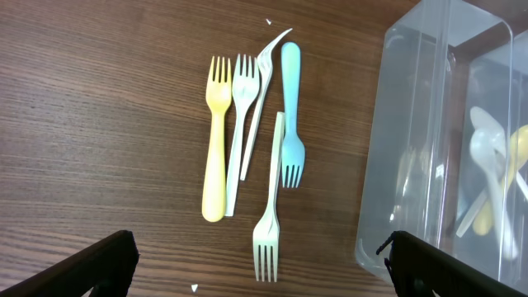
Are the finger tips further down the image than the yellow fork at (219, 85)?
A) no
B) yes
B
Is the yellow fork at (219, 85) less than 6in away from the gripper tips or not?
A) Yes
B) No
B
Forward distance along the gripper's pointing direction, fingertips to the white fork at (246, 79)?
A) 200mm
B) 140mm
A
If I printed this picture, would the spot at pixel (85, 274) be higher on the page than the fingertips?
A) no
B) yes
A
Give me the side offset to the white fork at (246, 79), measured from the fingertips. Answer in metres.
Left: 0.018m.
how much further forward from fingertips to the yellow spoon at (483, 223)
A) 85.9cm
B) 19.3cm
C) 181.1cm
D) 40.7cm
B
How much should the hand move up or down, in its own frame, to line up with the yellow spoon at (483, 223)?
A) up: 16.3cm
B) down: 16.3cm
B
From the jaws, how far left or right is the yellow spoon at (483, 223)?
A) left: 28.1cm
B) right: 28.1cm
B
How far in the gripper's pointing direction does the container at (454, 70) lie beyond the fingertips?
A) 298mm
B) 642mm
A
